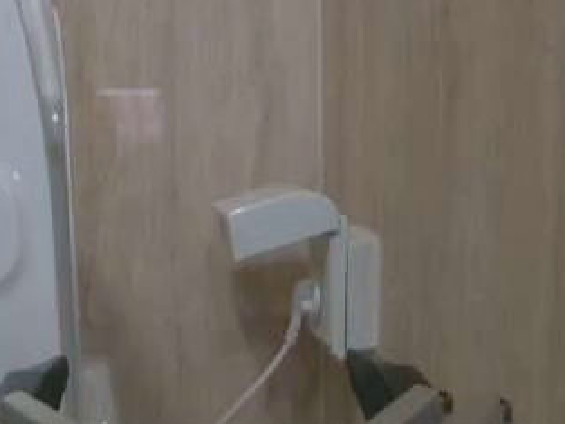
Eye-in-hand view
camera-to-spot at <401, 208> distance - 55.0 centimeters
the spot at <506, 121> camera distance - 41.5 centimeters
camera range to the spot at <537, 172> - 39.0 centimeters
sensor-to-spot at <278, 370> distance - 64.0 centimeters
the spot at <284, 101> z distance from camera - 65.7 centimeters
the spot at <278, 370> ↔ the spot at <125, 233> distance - 20.0 centimeters
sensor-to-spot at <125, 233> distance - 60.1 centimeters
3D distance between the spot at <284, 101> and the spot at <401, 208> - 17.5 centimeters
